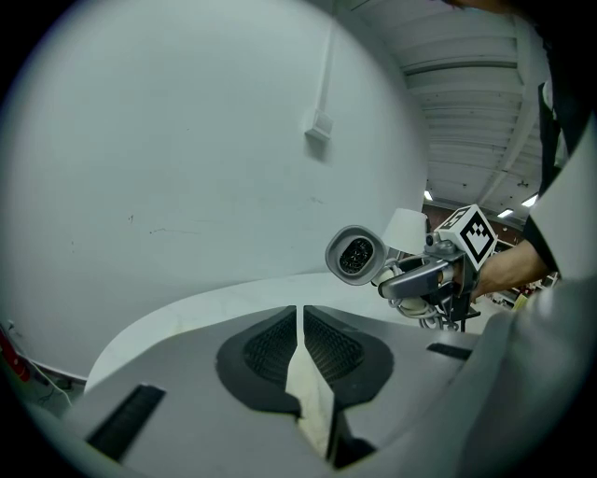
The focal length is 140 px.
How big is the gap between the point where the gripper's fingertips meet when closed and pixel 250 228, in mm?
360

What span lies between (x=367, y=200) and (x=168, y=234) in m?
0.849

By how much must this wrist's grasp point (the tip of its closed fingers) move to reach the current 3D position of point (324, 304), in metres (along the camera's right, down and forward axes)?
(0.075, 0.156, 0.310)

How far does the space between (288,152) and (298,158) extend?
0.136ft

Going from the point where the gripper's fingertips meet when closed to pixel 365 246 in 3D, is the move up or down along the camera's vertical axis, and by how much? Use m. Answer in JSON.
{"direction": "up", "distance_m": 0.046}

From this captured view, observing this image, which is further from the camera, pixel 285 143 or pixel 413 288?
pixel 285 143

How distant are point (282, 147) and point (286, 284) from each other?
469 mm

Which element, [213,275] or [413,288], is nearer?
[413,288]

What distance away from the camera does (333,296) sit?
1.549 feet

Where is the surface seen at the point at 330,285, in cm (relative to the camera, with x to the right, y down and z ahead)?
(13.2, 18.6, 54.4)

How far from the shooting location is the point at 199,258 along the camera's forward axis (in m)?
0.356

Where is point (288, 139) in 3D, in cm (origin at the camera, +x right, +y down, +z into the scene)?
(-3.0, -32.0, 39.6)

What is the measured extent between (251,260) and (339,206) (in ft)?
1.404

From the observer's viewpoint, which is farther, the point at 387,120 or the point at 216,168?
the point at 387,120

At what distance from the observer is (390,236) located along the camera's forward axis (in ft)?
1.748

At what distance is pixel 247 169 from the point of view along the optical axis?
0.365 metres

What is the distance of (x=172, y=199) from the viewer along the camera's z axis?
0.279m

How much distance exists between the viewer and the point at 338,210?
23.81 inches

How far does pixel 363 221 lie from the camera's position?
73.5 centimetres

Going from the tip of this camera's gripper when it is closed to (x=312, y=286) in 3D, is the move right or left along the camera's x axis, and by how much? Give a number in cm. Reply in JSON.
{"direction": "right", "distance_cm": 4.9}

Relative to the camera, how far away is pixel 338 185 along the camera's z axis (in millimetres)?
563

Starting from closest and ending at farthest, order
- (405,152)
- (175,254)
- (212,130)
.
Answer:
1. (212,130)
2. (175,254)
3. (405,152)

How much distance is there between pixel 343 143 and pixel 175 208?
25.27 inches

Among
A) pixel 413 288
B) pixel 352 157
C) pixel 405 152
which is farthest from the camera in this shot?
pixel 405 152

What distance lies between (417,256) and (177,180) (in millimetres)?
547

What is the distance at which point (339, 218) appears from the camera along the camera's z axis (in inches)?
24.53

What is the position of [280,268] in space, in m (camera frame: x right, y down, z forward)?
(-0.067, 0.112, 0.526)
